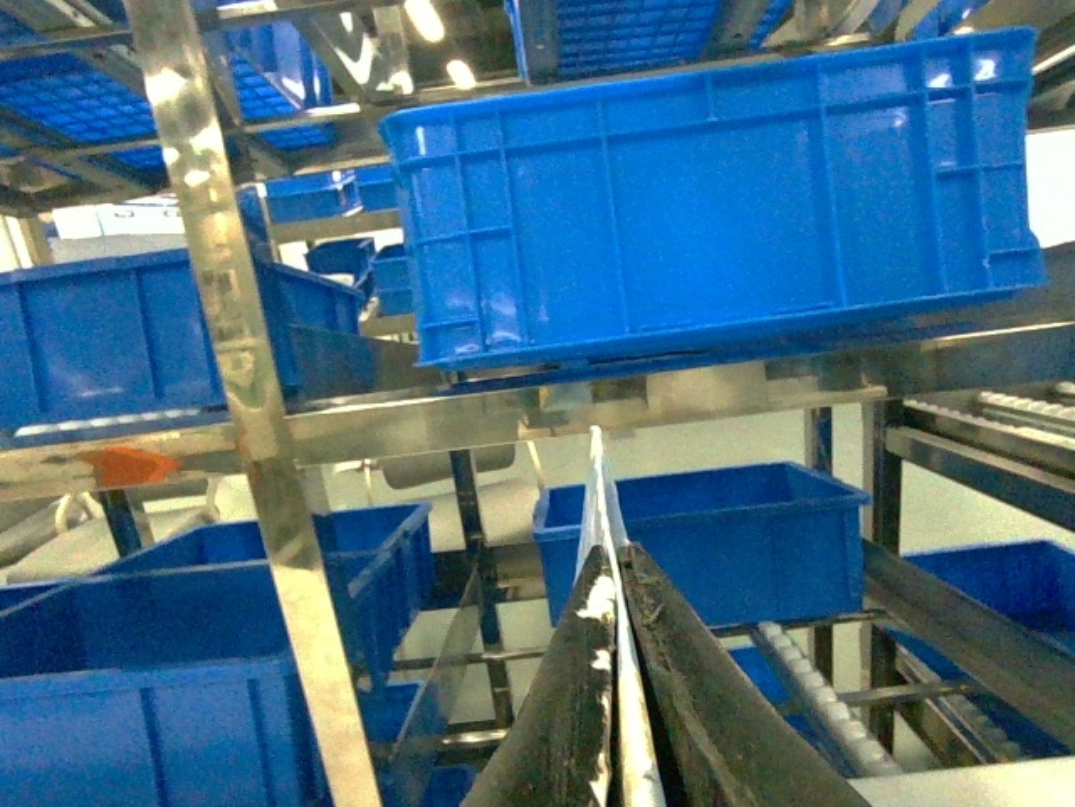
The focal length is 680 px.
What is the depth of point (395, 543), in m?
0.963
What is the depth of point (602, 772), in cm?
6.1
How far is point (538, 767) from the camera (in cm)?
6.1
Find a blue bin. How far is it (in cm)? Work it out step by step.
Position in the image: (833, 189)
Opposite edges: (408, 247), (1023, 167)
Size in the image = sqrt((1023 - 408)^2 + (247 - 167)^2) = 620 px
Actual size: about 39.8 cm
Distance from the camera = focal length * actual size / size in the image = 680 * 39.8 / 620 = 43.7 cm
